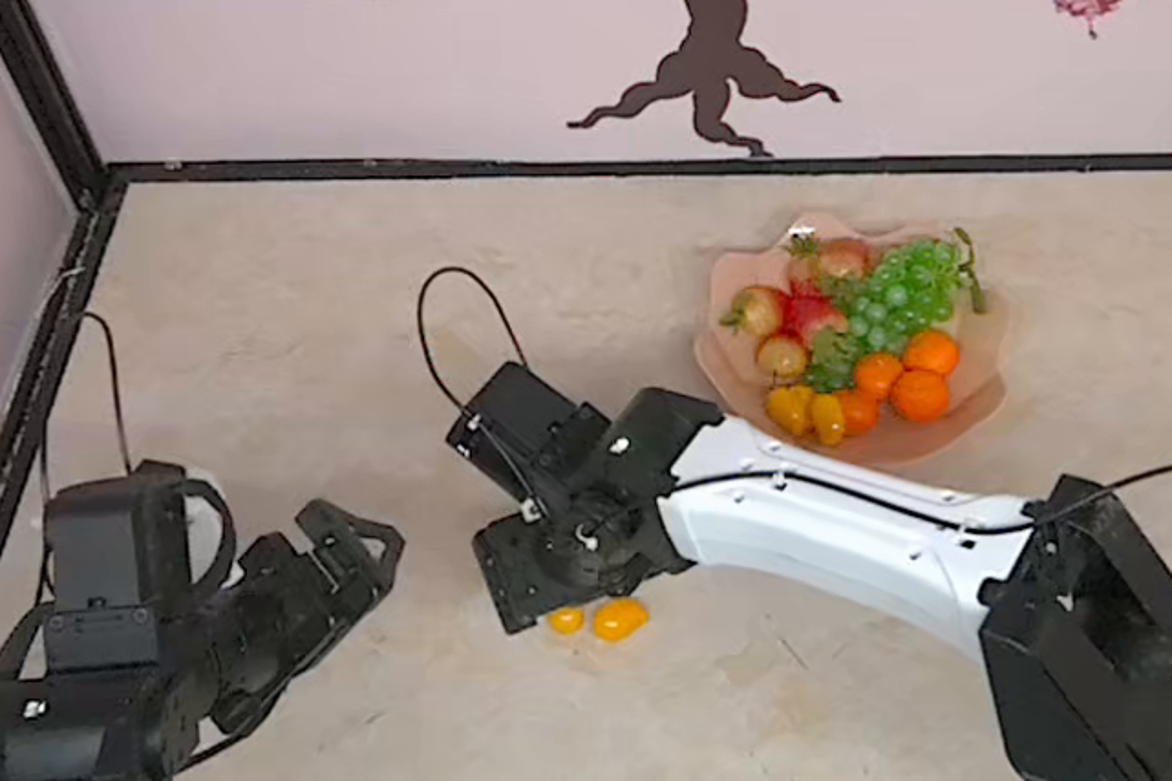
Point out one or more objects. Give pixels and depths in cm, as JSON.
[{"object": "green grape bunch", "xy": [911, 289], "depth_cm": 104.4}]
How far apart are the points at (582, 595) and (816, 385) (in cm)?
30.8
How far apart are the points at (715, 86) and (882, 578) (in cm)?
70.8
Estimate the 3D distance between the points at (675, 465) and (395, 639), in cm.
38.7
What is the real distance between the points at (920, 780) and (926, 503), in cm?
37.0
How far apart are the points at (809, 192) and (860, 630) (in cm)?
43.4
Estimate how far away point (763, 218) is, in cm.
120.5
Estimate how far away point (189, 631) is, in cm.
65.3
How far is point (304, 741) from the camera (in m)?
0.899
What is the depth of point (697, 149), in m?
1.254
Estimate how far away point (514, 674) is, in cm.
93.0
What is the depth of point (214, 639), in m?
0.660
